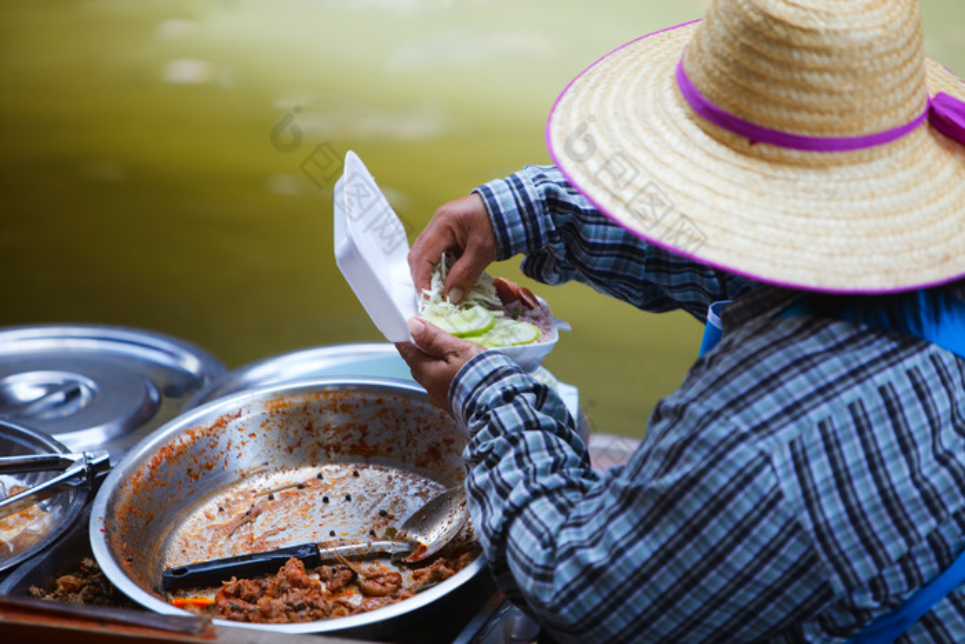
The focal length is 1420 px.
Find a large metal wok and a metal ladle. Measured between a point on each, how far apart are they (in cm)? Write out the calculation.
Large metal wok: at (288, 466), depth ≈ 146.6 cm
Metal ladle: at (313, 555), depth ≈ 129.7 cm
Offset across the image ≈ 7.8 cm
Depth offset = 146.6 - 129.7 = 16.9 cm
Distance = √(offset across the image² + depth offset²) = √(7.8² + 16.9²) = 18.6 cm
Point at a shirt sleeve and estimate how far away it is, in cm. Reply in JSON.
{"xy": [594, 246], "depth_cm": 150.9}
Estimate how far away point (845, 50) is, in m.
1.114
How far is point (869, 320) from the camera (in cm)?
112.9
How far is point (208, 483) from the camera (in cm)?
142.5
